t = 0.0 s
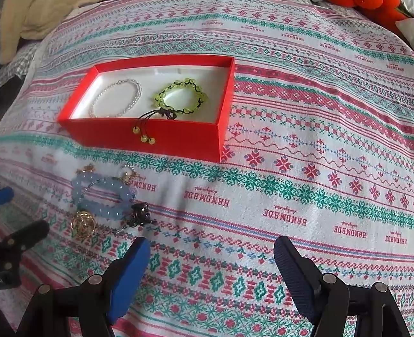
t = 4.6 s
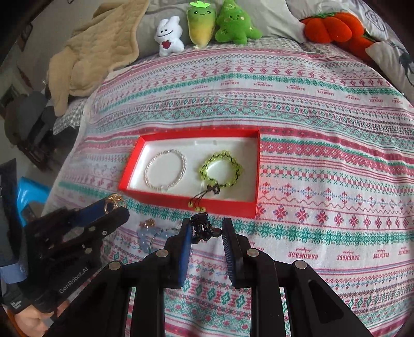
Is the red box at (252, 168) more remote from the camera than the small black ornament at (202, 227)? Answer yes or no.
yes

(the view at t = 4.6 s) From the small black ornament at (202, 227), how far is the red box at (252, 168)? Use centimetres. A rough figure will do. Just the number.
9

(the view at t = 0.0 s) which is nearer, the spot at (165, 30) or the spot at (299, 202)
spot at (299, 202)

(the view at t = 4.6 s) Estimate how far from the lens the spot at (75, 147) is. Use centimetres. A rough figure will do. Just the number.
51

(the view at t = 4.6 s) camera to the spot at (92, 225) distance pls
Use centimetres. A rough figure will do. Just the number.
12

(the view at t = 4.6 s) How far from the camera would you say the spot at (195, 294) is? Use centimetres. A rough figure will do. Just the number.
17

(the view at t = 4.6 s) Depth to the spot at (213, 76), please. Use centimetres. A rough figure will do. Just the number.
32

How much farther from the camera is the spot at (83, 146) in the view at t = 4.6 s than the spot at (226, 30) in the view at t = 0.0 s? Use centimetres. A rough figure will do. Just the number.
7

